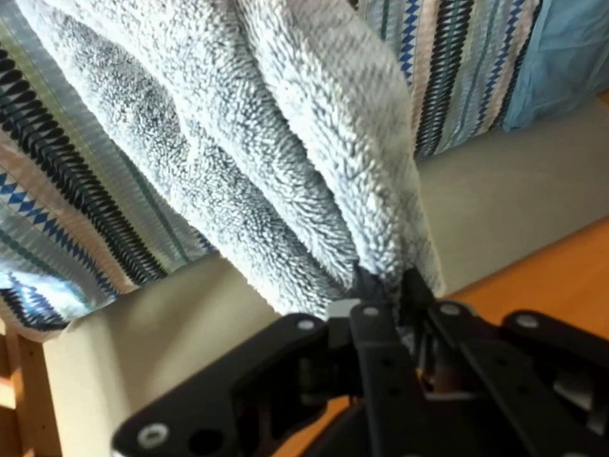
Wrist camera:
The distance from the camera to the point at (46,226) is 0.916 metres.
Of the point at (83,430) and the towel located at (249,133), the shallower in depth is the towel located at (249,133).
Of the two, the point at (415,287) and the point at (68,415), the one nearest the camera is the point at (415,287).
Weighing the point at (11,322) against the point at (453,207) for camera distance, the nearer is the point at (11,322).
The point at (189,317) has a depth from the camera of 1.309 metres.
